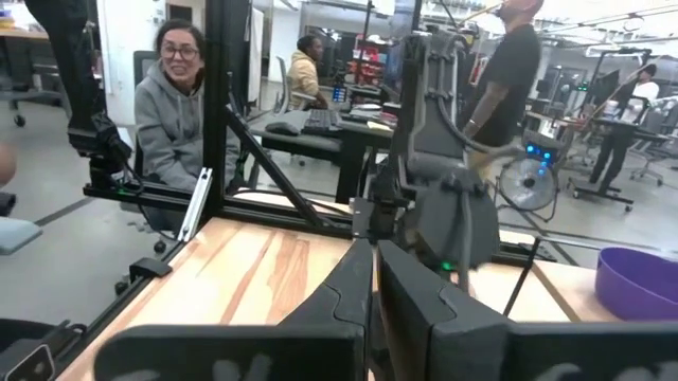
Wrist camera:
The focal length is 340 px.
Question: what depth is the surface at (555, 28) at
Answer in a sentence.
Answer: It's about 396.0 cm away.

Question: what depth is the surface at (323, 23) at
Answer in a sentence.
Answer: It's about 411.7 cm away.

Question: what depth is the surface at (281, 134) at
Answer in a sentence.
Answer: It's about 118.9 cm away.

